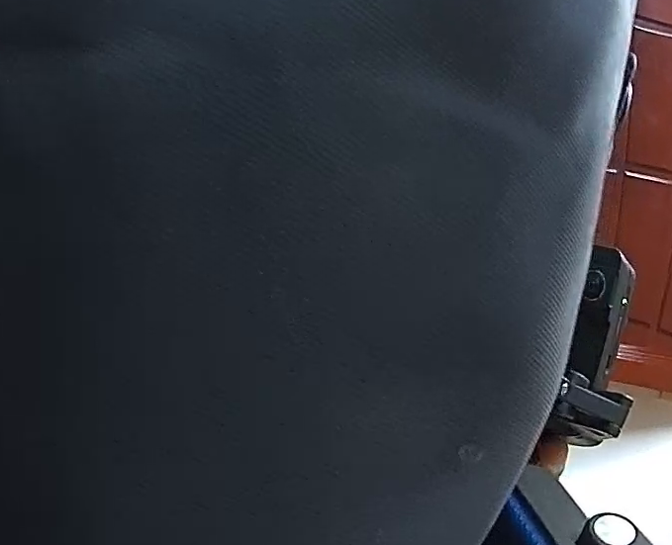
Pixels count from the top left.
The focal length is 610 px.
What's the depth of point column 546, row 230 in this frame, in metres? 0.073 metres
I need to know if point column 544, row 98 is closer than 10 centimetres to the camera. Yep
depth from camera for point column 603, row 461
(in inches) 54.4 inches
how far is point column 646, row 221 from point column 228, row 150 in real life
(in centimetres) 135.6 centimetres
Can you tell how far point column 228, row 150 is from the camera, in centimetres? 5.6 centimetres
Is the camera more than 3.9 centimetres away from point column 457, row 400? Yep
